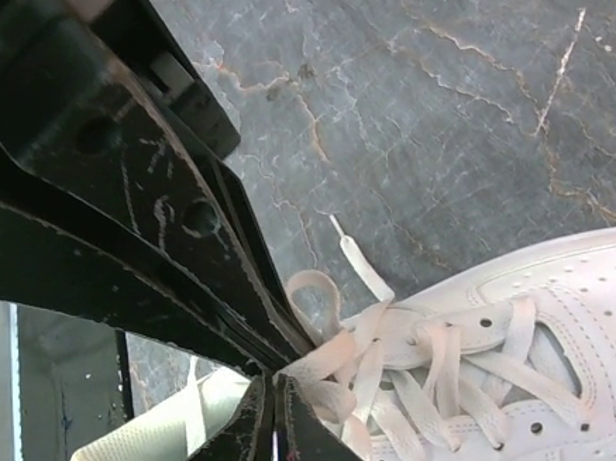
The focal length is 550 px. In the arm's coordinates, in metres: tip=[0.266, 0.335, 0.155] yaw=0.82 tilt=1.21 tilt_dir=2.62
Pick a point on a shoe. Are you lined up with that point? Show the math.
Shoe: pixel (573, 361)
Spot straight below the gripper: (430, 426)
Gap right in the image ~ 0.068 m
Gap up in the image ~ 0.012 m
Image right, in the arm's axes = (cos(yaw), sin(yaw)) = (cos(0.82), sin(0.82)) = (0.682, 0.731)
Image up, in the arm's axes = (-sin(yaw), cos(yaw)) = (-0.731, 0.682)
Move = gap right * image right + gap up * image up = 0.068 * (0.682, 0.731) + 0.012 * (-0.731, 0.682) = (0.038, 0.058) m
Target = tip + move = (0.266, 0.335) + (0.038, 0.058) = (0.304, 0.393) m
Distance to move = sqrt(0.038**2 + 0.058**2) = 0.069 m
Lined up (within 0.02 m)? 0.069 >= 0.02, so no
